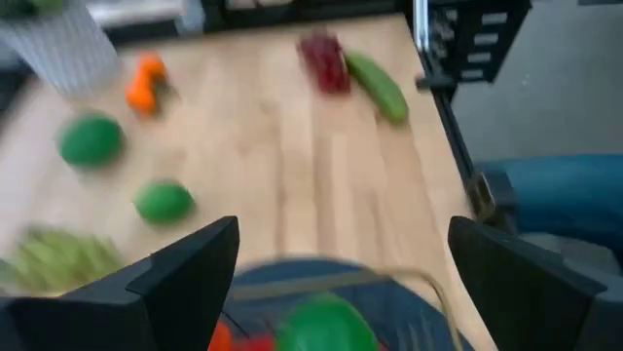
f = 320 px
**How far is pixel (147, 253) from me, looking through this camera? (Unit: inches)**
15.1 in

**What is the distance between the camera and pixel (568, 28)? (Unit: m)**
1.793 m

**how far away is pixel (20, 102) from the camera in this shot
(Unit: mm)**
571 mm

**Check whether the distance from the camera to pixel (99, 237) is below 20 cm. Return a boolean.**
False

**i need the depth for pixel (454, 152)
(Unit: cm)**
42.0 cm

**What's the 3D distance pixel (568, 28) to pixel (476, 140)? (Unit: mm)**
1067 mm

